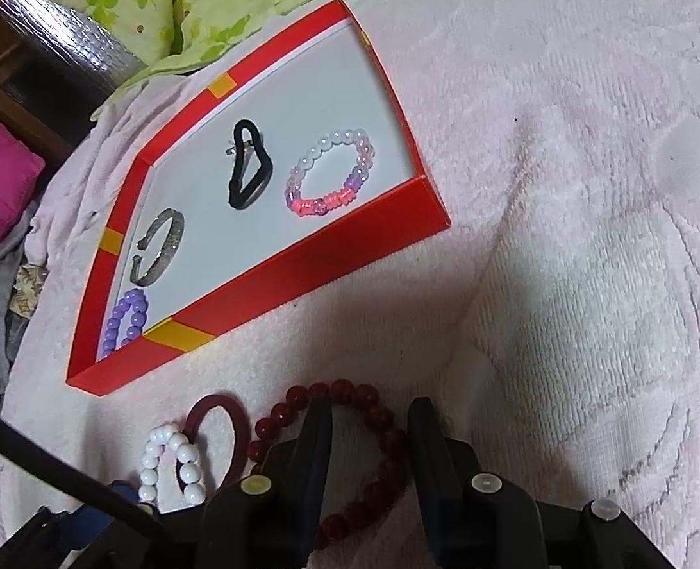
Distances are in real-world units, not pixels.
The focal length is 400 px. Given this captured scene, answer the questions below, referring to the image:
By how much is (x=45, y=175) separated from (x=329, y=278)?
0.95m

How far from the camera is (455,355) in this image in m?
0.12

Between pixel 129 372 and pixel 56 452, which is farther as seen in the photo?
pixel 56 452

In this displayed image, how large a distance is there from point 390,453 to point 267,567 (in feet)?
0.20

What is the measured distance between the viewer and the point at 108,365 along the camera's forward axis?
0.652 feet

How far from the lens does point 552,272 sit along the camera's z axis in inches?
4.61

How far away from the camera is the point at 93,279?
275 mm

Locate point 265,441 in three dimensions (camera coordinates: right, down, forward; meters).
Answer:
(-0.033, 0.060, 0.142)

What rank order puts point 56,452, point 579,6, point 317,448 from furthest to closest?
point 56,452 → point 579,6 → point 317,448

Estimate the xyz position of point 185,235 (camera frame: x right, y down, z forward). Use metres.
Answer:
(-0.112, -0.034, 0.251)

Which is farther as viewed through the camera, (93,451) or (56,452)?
(56,452)

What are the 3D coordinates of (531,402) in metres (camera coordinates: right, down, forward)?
(0.053, 0.034, 0.103)

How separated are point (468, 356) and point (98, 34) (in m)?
1.13

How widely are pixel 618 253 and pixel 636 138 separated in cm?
5.9

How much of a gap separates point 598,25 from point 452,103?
0.367ft

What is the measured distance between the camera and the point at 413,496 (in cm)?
10.6

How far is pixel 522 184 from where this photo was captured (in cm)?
14.0

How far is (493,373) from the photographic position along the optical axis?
113 millimetres

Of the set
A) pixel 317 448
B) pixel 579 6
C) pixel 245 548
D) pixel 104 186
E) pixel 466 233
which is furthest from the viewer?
pixel 104 186

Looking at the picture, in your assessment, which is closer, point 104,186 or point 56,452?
point 56,452

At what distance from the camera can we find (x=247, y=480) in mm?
78

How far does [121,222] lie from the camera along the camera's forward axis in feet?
1.06

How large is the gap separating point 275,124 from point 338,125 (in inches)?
2.53
